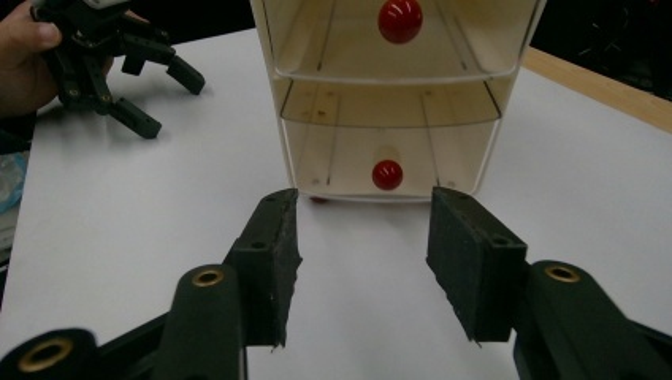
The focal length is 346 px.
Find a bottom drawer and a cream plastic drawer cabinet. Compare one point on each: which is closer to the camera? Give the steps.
Bottom drawer: at (389, 176), depth ≈ 21.1 cm
Cream plastic drawer cabinet: at (397, 95), depth ≈ 18.3 cm
Compare the depths: 18.3 < 21.1
Closer to the camera: cream plastic drawer cabinet
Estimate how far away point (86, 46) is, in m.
0.296
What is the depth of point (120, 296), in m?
0.207
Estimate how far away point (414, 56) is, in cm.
16.7
